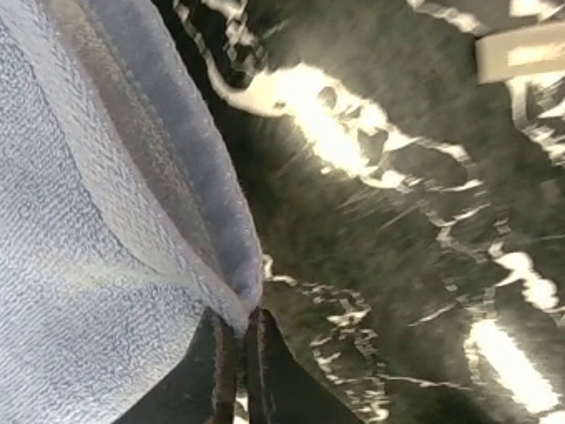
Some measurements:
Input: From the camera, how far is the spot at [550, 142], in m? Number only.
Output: 0.204
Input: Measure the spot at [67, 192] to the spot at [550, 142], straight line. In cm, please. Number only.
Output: 14.4
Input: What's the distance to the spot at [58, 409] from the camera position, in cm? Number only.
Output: 18.8
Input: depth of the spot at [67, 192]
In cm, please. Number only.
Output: 16.7
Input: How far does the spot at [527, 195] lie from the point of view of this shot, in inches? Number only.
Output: 8.3
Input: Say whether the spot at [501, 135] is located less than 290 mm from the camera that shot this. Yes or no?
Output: Yes
